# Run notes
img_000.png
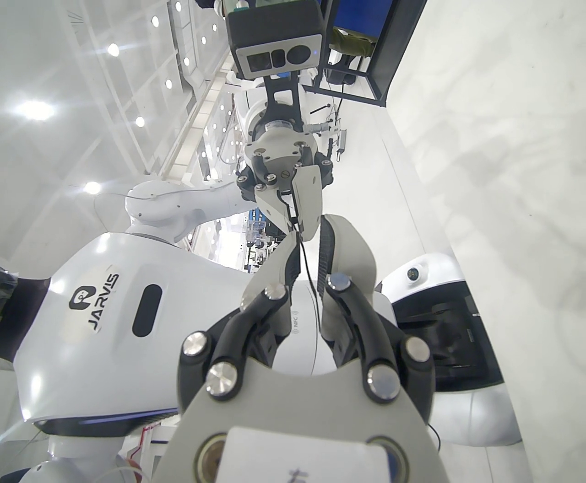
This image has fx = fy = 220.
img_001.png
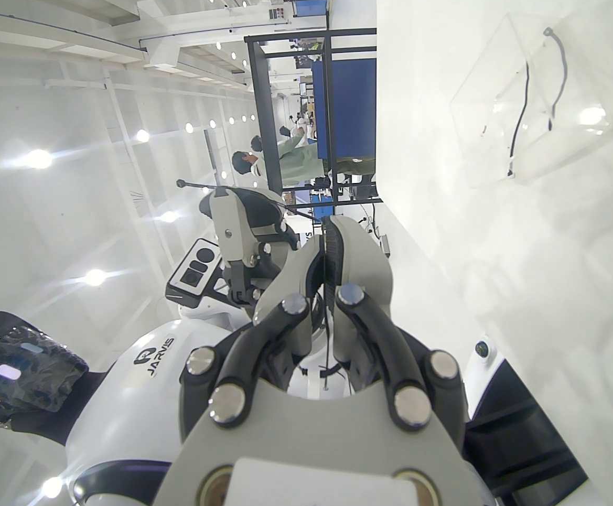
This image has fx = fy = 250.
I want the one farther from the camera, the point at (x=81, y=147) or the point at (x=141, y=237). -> point at (x=141, y=237)
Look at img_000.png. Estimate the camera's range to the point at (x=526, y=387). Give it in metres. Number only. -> 0.186
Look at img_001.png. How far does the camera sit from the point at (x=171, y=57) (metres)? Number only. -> 4.109
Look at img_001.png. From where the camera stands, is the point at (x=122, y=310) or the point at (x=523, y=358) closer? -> point at (x=523, y=358)
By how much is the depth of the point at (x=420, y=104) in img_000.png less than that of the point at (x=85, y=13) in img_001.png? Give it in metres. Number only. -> 2.653
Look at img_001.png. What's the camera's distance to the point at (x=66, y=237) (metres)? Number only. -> 3.020
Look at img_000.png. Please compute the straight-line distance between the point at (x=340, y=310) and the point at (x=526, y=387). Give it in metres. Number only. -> 0.251
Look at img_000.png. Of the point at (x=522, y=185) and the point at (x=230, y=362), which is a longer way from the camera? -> point at (x=522, y=185)
